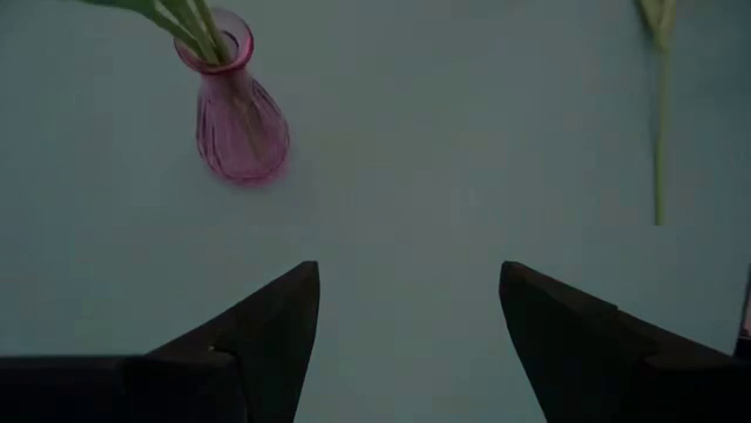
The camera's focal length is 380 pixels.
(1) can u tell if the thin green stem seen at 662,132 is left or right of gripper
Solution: Right
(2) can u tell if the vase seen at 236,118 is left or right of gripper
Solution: Left
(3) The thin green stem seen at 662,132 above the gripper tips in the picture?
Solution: Yes
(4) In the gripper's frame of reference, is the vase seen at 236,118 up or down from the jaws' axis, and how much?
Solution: 3 cm up
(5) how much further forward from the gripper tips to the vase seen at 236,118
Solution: 13 cm
